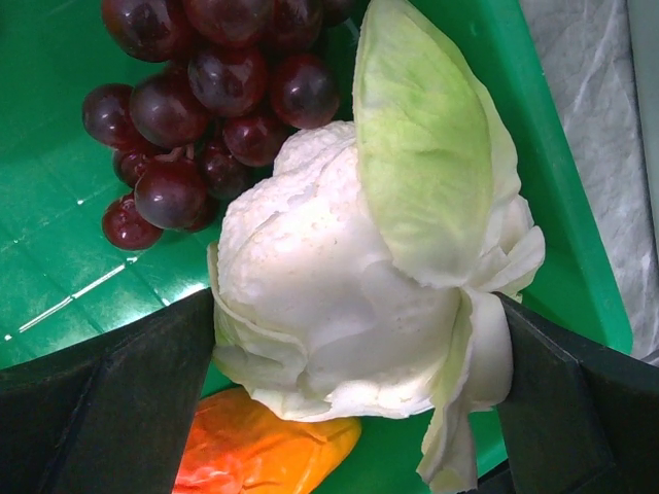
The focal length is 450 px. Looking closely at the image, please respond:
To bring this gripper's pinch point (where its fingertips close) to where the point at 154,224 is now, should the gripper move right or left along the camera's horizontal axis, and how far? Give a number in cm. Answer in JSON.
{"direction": "left", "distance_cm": 6.1}

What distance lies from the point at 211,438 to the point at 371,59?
140 millimetres

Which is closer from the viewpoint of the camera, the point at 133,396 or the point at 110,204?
the point at 133,396

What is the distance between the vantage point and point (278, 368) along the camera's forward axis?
126mm

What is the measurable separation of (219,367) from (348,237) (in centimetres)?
6.0

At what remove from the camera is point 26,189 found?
0.541 feet

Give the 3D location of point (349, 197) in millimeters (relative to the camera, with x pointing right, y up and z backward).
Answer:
(5, 12, -111)

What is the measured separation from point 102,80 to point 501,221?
0.140 meters

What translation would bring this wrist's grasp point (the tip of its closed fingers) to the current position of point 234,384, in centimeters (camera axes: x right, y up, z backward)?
(-4.6, -3.9, -4.1)

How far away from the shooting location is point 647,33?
0.576ft

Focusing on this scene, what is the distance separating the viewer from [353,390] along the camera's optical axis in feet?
0.402

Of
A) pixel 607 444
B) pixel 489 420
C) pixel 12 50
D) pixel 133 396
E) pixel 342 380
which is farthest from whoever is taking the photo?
pixel 489 420

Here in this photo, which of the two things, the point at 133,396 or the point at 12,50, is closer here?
the point at 133,396

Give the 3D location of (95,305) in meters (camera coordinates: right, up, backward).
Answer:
(-0.091, -0.023, -0.182)

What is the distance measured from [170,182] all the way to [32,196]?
0.209 feet

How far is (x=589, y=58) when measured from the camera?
192mm

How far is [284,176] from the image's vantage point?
12.2 cm

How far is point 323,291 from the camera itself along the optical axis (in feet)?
0.370

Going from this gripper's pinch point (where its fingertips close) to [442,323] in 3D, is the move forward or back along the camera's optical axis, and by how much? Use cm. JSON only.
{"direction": "back", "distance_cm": 3.4}

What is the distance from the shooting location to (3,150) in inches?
6.29

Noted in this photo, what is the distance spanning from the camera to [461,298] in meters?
0.115

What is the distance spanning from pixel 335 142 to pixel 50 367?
83 mm

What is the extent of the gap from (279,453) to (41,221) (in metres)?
0.121

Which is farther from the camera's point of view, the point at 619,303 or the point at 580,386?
the point at 619,303

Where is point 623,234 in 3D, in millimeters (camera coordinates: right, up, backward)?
(156, 7, -224)

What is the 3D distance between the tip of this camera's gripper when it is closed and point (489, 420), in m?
0.081

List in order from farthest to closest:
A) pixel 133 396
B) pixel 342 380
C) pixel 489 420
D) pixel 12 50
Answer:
pixel 489 420 → pixel 12 50 → pixel 342 380 → pixel 133 396
